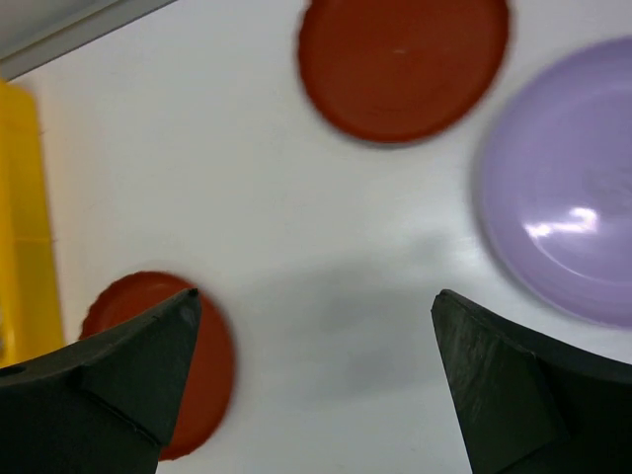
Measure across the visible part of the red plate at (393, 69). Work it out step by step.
Real size ≈ 16.1 cm
Edge pixels: (300, 71), (496, 71)
Size in the image = 496 − 300 = 196 px
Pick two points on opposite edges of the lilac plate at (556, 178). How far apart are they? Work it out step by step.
Real size ≈ 18.1 cm
Edge pixels: (555, 65), (555, 305)
Size in the image = 305 − 65 = 240 px
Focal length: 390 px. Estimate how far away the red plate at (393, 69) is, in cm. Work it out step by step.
Depth = focal length × real size / size in the image = 390 × 16.1 / 196 = 32.0 cm
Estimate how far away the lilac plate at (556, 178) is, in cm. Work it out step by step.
Depth = focal length × real size / size in the image = 390 × 18.1 / 240 = 29.4 cm
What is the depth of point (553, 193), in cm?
29.0
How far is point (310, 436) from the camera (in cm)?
32.8
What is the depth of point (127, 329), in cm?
10.2
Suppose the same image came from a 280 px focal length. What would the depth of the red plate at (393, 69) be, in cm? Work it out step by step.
Depth = focal length × real size / size in the image = 280 × 16.1 / 196 = 23.0 cm
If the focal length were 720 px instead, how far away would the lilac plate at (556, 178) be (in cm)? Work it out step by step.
Depth = focal length × real size / size in the image = 720 × 18.1 / 240 = 54.3 cm
